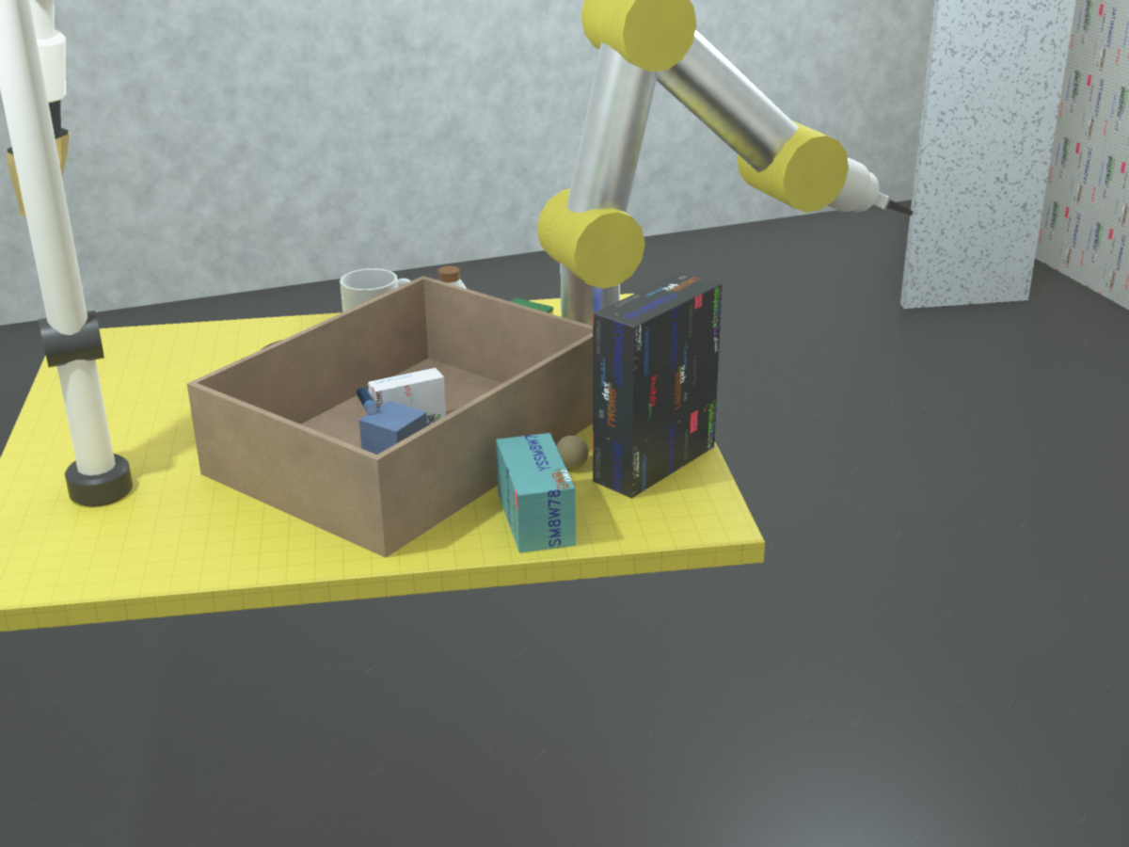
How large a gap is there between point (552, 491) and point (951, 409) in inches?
98.07

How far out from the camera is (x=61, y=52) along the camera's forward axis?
1.727m

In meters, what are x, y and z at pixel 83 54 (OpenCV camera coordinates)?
(-1.393, -1.069, 4.001)

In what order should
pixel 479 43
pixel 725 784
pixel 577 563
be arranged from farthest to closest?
pixel 479 43
pixel 725 784
pixel 577 563

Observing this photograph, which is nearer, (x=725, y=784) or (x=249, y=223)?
(x=725, y=784)

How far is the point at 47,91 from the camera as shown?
1.734 m

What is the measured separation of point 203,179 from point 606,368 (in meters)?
3.069

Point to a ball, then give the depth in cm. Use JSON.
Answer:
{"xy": [573, 452], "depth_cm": 161.1}

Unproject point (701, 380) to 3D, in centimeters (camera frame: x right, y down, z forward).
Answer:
(15.9, -5.0, 160.8)

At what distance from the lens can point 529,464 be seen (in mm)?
1500

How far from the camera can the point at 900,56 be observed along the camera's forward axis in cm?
492.1

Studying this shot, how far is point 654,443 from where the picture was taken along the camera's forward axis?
61.96 inches

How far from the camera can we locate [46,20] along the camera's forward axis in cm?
170.0

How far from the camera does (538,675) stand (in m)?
2.732

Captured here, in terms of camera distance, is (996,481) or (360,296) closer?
(360,296)

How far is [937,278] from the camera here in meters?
4.264

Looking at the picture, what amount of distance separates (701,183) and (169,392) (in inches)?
130.41

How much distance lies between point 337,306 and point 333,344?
267.5 cm
